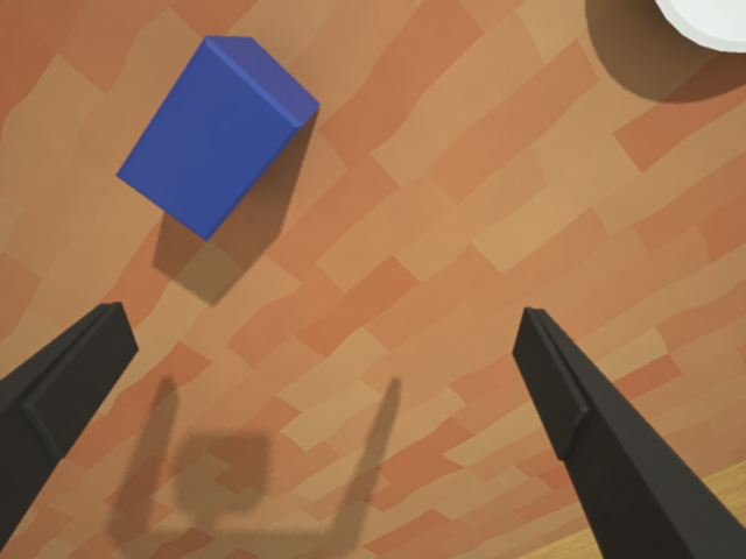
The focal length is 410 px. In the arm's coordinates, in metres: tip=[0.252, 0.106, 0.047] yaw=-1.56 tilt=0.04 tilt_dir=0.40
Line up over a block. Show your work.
Block: at (217, 132)
Where the gripper would land: (343, 223)
Offset right in the image ≈ -0.032 m
Offset up in the image ≈ 0.046 m
Image right, in the arm's axes = (cos(yaw), sin(yaw)) = (cos(-1.56), sin(-1.56)) = (0.011, -1.000)
Image up, in the arm's axes = (-sin(yaw), cos(yaw)) = (1.000, 0.011)
Move = offset right * image right + offset up * image up = -0.032 * (0.011, -1.000) + 0.046 * (1.000, 0.011) = (0.046, 0.033) m
Goal = tip + move = (0.252, 0.106) + (0.046, 0.033) = (0.298, 0.139) m
Distance to move = sqrt(0.046^2 + 0.033^2) = 0.057 m
Lined up before the move (within 0.02 m)? 0.057 >= 0.02, so no
